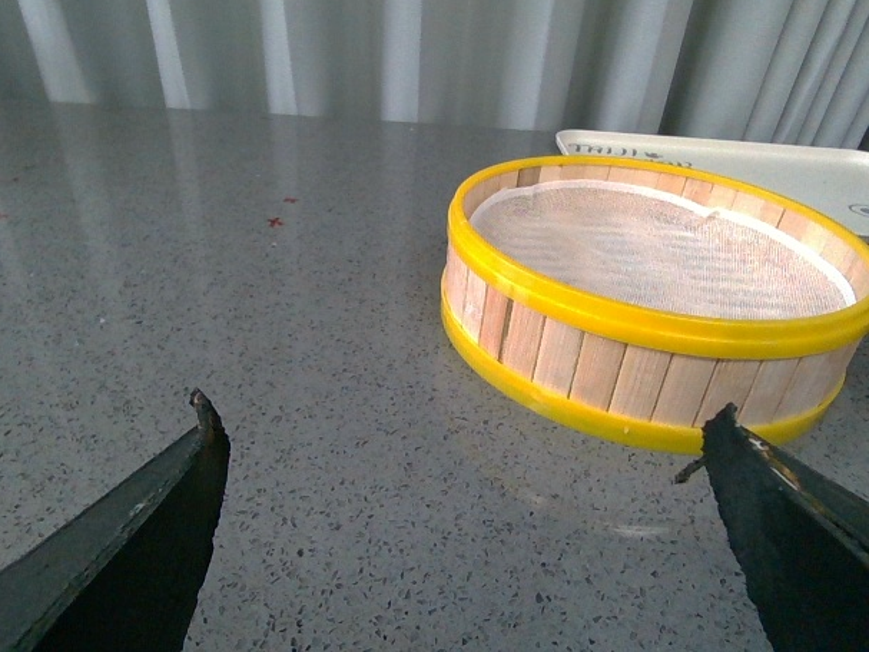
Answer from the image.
Measured from the fingertips, the basket seen at (632, 373) is 15.4 cm away.
